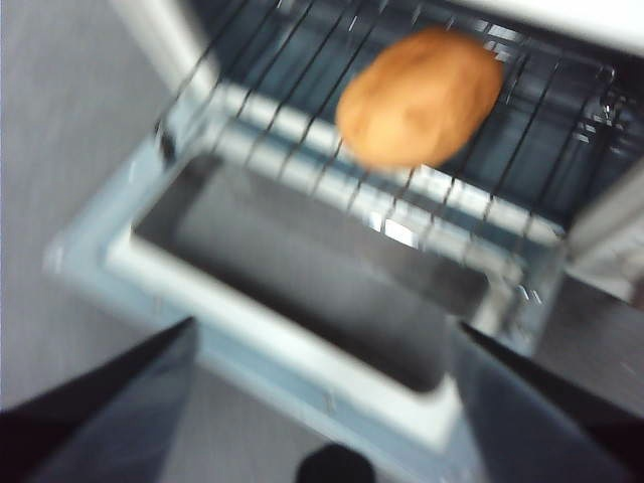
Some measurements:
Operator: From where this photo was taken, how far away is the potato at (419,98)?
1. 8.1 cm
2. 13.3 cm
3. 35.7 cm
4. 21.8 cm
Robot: 4
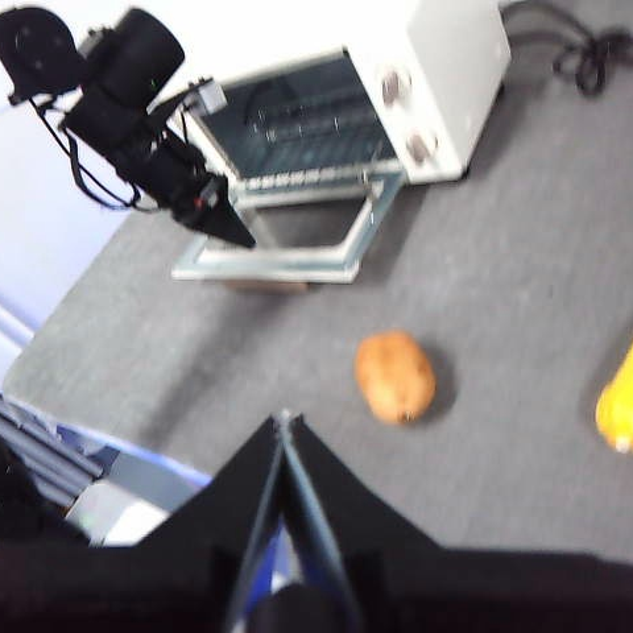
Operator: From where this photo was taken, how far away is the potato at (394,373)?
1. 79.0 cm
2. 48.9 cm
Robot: 2
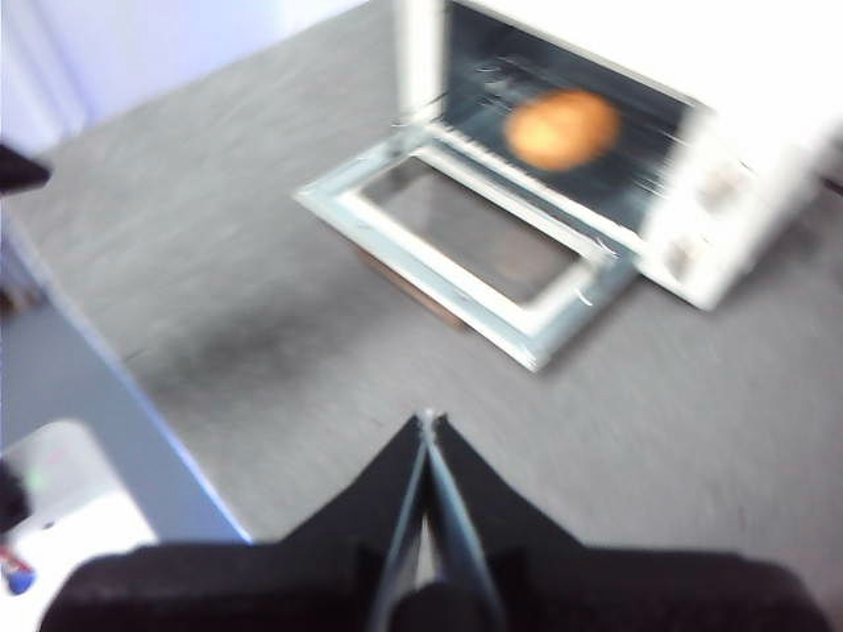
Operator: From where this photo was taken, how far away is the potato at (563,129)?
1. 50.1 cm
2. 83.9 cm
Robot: 1
